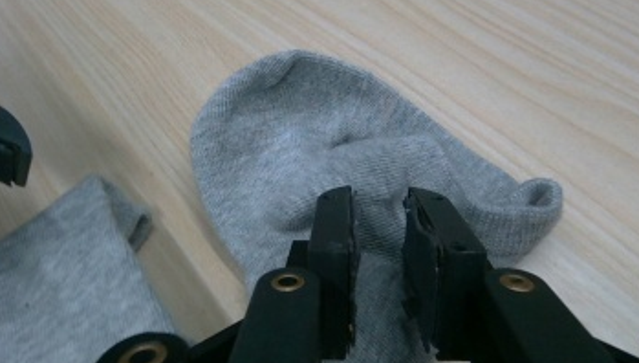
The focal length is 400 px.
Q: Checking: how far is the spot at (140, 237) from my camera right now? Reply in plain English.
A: Roughly 123 millimetres.
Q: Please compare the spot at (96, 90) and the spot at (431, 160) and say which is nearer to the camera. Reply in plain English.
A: That would be the spot at (431, 160).
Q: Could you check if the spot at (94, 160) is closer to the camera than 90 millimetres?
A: No
